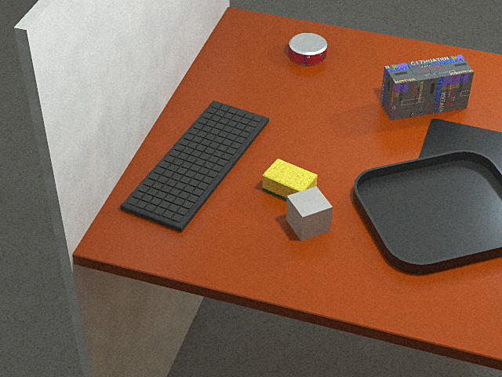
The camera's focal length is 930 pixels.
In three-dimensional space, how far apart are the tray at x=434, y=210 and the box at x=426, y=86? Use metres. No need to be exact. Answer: about 0.3 metres
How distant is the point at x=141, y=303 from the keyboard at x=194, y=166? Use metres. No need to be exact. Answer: about 0.4 metres
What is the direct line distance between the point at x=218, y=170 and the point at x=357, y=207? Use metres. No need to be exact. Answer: about 0.3 metres
